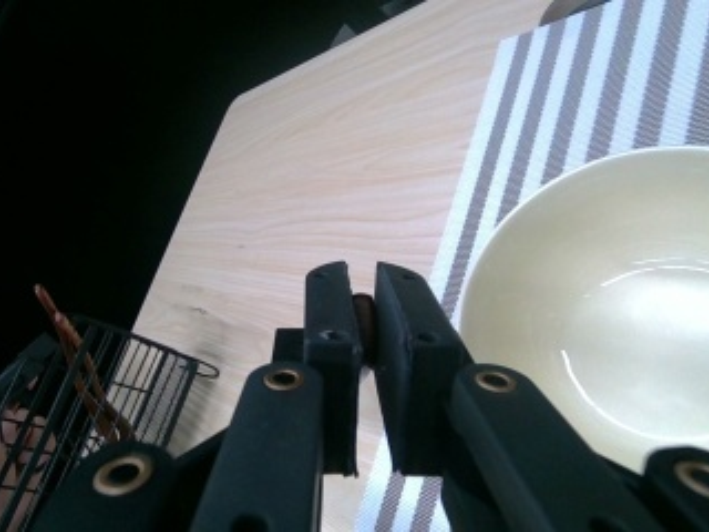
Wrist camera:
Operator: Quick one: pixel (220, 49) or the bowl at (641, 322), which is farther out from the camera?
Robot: pixel (220, 49)
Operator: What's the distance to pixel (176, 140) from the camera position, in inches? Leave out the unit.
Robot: 48.9
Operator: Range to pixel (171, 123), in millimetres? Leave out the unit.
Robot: 1232
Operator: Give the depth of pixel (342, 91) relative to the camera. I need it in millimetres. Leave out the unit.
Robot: 508
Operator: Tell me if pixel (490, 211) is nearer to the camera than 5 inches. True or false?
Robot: False.
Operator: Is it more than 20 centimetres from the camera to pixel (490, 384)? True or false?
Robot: False.
